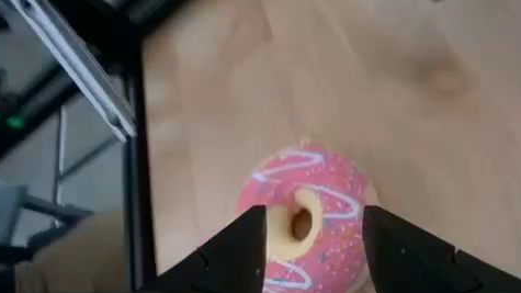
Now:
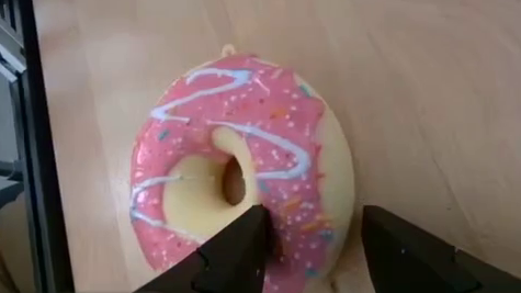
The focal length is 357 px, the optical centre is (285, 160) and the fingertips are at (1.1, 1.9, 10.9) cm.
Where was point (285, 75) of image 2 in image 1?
[345, 158]
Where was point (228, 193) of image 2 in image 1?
[296, 233]
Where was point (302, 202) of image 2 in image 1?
[354, 233]
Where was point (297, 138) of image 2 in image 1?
[353, 195]
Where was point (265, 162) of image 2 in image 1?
[331, 209]
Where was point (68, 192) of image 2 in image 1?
[162, 228]
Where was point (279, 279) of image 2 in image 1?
[331, 287]
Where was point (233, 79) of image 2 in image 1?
[312, 158]
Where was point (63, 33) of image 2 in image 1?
[166, 110]
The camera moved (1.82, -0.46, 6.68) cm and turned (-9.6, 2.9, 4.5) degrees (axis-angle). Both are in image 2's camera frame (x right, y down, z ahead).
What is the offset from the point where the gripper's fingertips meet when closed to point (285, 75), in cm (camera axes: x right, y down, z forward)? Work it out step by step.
Match in image 1: (345, 158)
Lens distortion: small
Without the rotation = (345, 158) rotated by (9.6, -2.9, -4.5) degrees = (325, 94)
Parallax in x = 325 - 285 = 40 px
Pixels from centre = 325 - 285 = 40 px
Depth = (focal length × move right - pixels from centre × move ahead) / parallax = (357 × 1.82 - 40 × 6.68) / 40 = (649.74 - 267.2) / 40 = 382.54 / 40 = 9.6 cm
Right of the camera = (x - centre x) × depth / focal length = (285 - 285) × 9.6 / 357 = 0.0 cm
Down from the camera = (y - centre y) × depth / focal length = (75 - 160) × 9.6 / 357 = -2.3 cm
From the fingertips = (right, down, depth) - fingertips = (0.0, -2.3, 9.6) - (1.1, 1.9, 10.9) = (-1.1, -4.2, -1.3) cm
If I closed now, would that point be between the fingertips? no
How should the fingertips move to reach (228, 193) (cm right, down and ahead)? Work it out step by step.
Match in image 1: (296, 233)
Lens distortion: small
Without the rotation = (296, 233) rotated by (9.6, -2.9, -4.5) degrees = (281, 172)
Parallax in x = 281 - 228 = 53 px
Pixels from centre = 281 - 285 = -4 px
Depth = (focal length × move right - pixels from centre × move ahead) / parallax = (357 × 1.82 - (-4) × 6.68) / 53 = (649.74 - (-26.72)) / 53 = 676.46 / 53 = 12.8 cm
Right of the camera = (x - centre x) × depth / focal length = (228 - 285) × 12.8 / 357 = -2.0 cm
Down from the camera = (y - centre y) × depth / focal length = (193 - 160) × 12.8 / 357 = 1.2 cm
From the fingertips = (right, down, depth) - fingertips = (-2.0, 1.2, 12.8) - (1.1, 1.9, 10.9) = (-3.1, -0.7, 1.9) cm
If I closed now, would that point be between the fingertips? no
